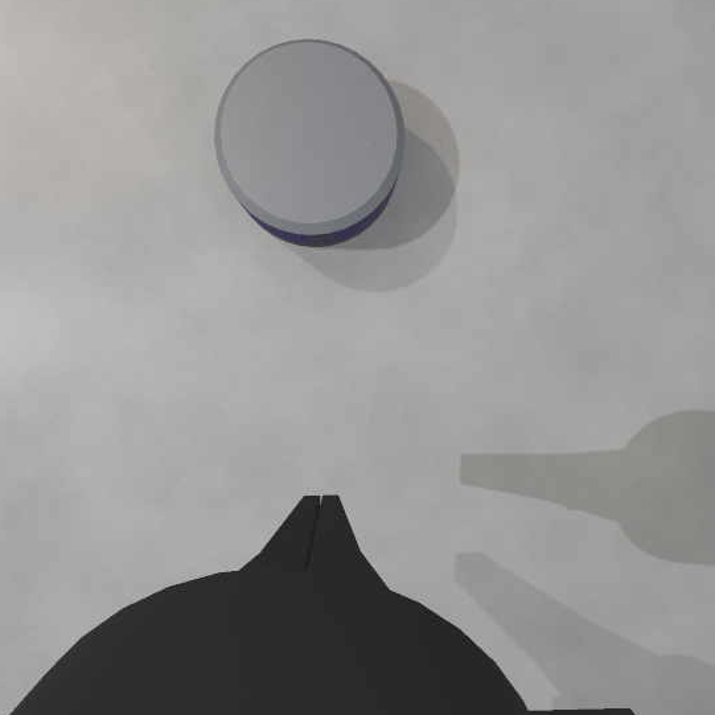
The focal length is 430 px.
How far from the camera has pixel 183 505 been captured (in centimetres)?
22.8

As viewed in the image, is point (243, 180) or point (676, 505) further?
point (676, 505)

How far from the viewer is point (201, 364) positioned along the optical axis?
225 mm

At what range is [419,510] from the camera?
231 mm

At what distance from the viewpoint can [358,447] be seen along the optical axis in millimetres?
229

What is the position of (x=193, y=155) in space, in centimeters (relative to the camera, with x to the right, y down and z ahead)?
(-8.4, -10.4, 22.0)

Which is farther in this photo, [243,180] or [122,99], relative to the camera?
[122,99]

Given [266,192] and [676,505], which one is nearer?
[266,192]

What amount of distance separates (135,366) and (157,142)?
0.117 metres

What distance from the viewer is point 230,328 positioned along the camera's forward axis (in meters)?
0.225

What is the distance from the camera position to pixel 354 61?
0.610 ft

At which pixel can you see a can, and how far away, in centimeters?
(311, 142), 18.7 centimeters

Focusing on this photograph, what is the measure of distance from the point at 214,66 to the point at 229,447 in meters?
0.197

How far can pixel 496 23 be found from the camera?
0.723 ft

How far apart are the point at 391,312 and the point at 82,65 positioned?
0.201m

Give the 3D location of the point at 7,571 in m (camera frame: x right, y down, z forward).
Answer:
(-0.189, 0.116, 0.228)

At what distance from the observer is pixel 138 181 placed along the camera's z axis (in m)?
0.220
